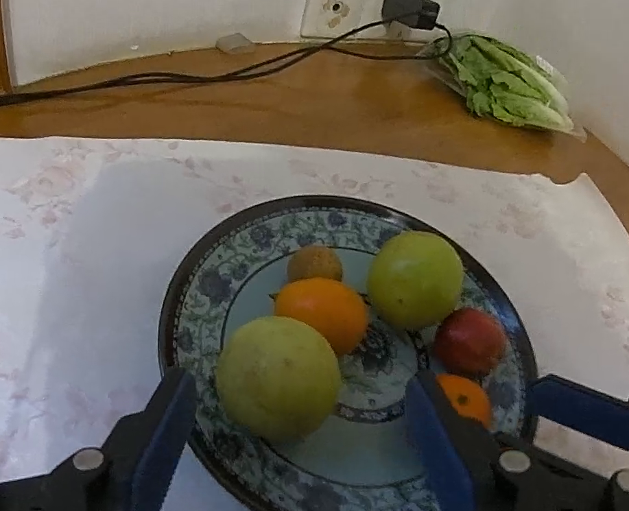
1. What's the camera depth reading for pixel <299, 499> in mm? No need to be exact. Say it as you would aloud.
one hundred twenty-eight millimetres
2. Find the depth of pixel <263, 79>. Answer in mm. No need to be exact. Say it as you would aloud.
three hundred seventy-two millimetres
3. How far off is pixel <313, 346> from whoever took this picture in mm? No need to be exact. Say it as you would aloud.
one hundred thirty-five millimetres
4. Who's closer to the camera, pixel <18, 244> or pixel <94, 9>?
pixel <18, 244>
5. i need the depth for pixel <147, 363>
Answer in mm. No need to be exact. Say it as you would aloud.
one hundred fifty-nine millimetres
